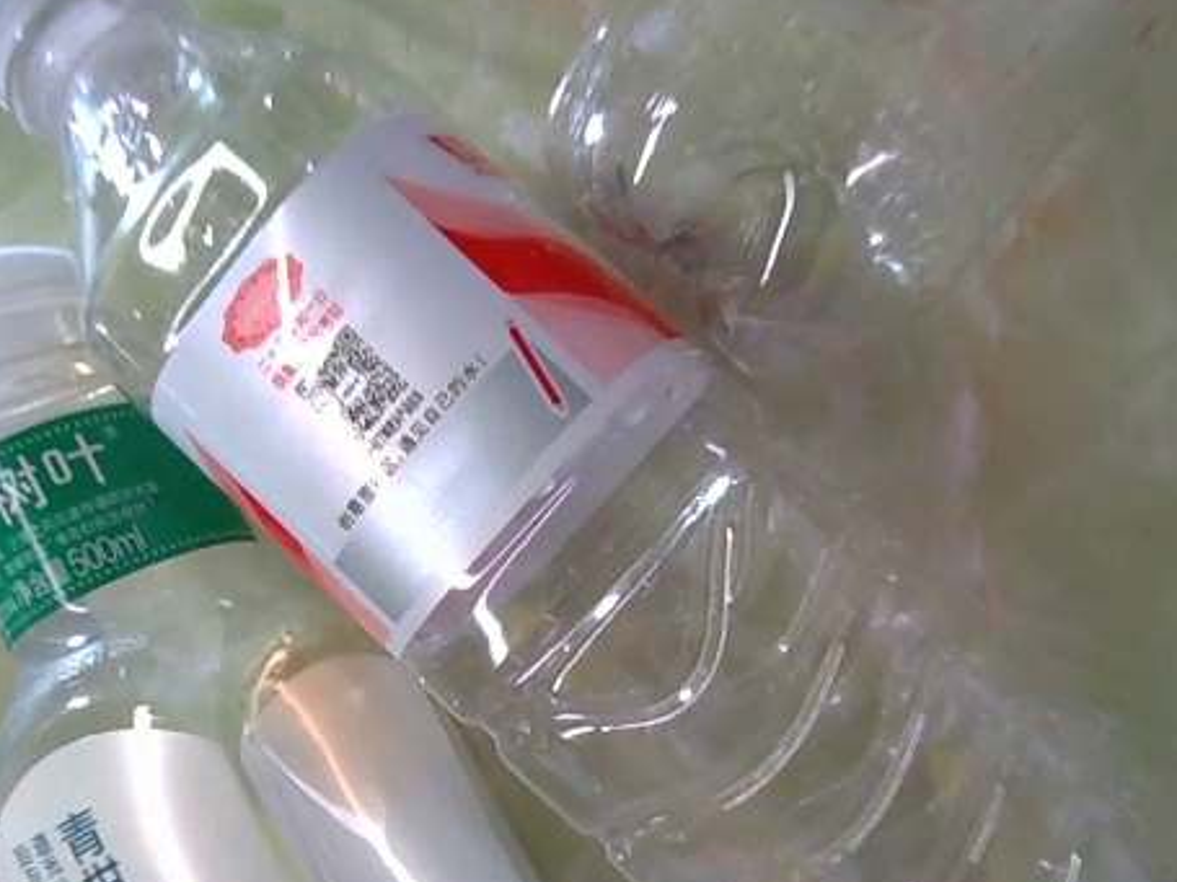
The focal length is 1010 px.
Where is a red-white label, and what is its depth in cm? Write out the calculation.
Position in the image: (412, 353)
Edge pixels: (270, 530), (557, 231)
Span in the image = sqrt((557 - 270)**2 + (530 - 231)**2) = 414 px
True span ~ 5.5 cm
Distance from the camera = focal length * true span / span in the image = 1010 * 5.5 / 414 = 13.4 cm
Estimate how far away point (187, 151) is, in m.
0.130
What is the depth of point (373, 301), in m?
0.123
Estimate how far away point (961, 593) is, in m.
0.180
